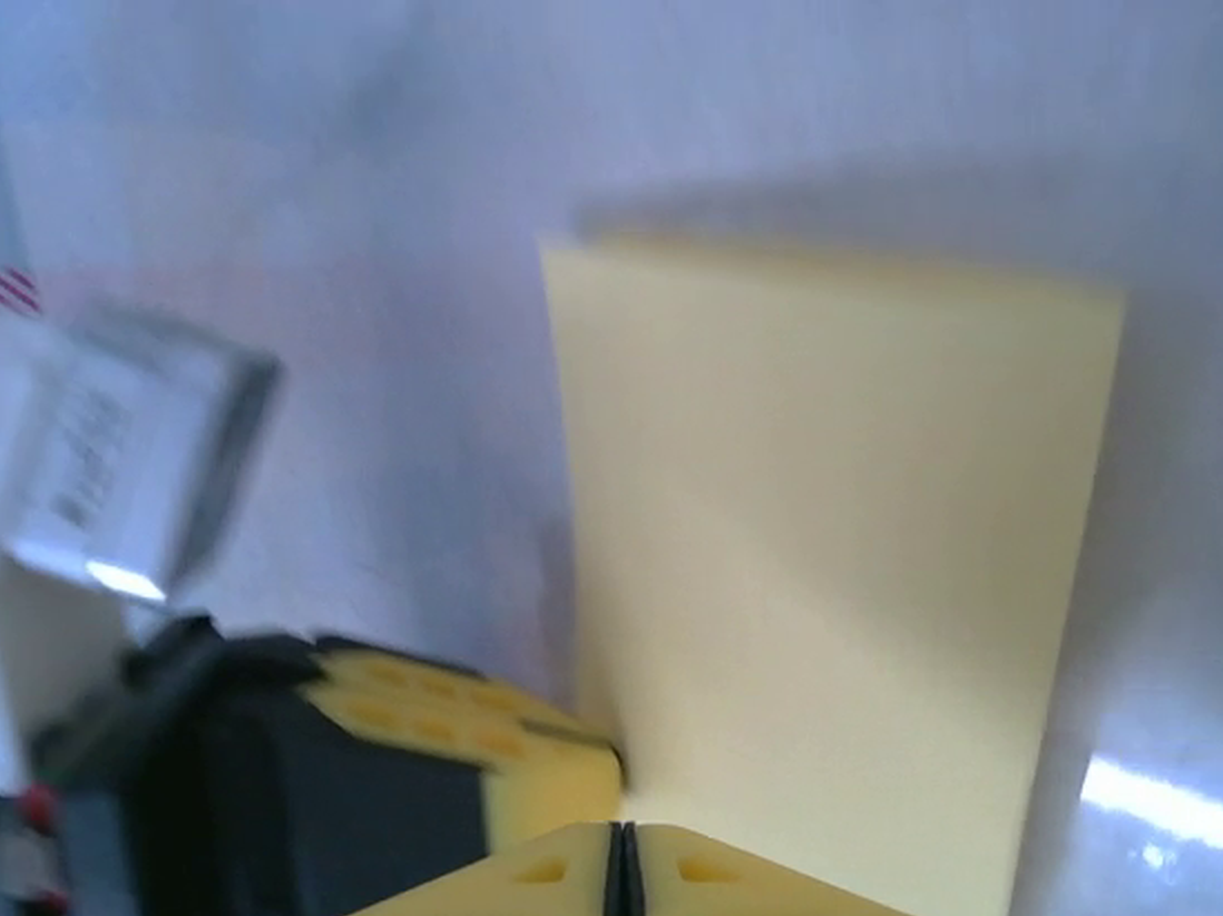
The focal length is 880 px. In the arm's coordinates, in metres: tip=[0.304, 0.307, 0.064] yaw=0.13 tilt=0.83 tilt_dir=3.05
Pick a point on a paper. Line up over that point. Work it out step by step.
Paper: pixel (843, 558)
Where the gripper would land: (897, 696)
Gap right in the picture ≈ -0.011 m
Gap up in the picture ≈ 0.019 m
Picture right, in the arm's axes = (cos(yaw), sin(yaw)) = (cos(0.13), sin(0.13)) = (0.992, 0.130)
Picture up, in the arm's axes = (-sin(yaw), cos(yaw)) = (-0.130, 0.992)
Move = gap right × picture right + gap up × picture up = -0.011 × (0.992, 0.130) + 0.019 × (-0.130, 0.992) = (-0.013, 0.017) m
New position = tip + move = (0.304, 0.307) + (-0.013, 0.017) = (0.291, 0.324) m
Length of the move = √((-0.013)² + 0.017²) = 0.021 m
Already lined up (within 0.02 m)? 0.021 ≥ 0.02, so no
